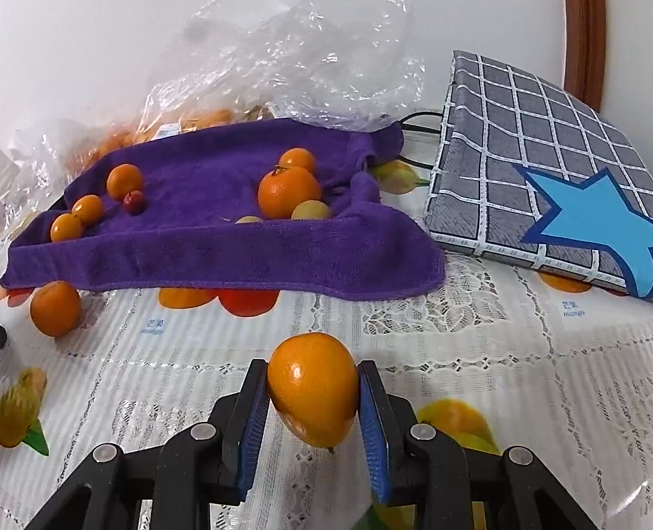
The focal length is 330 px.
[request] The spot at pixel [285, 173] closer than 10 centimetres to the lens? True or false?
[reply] false
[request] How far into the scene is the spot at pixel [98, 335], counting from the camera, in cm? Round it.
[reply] roughly 17 centimetres
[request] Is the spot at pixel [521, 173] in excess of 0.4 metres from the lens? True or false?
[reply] false
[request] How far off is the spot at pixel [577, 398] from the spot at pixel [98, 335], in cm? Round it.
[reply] roughly 28 centimetres
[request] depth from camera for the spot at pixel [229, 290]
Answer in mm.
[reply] roughly 193 millimetres
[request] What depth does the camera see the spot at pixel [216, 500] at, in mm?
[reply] roughly 61 millimetres
